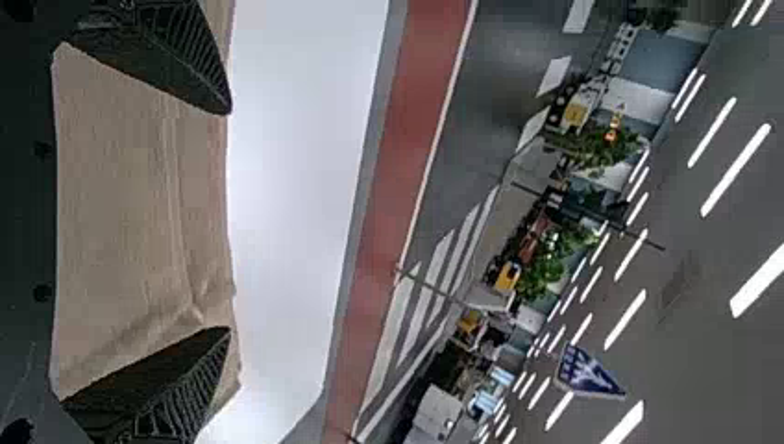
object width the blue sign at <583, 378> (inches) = 19
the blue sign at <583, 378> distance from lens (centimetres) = 296
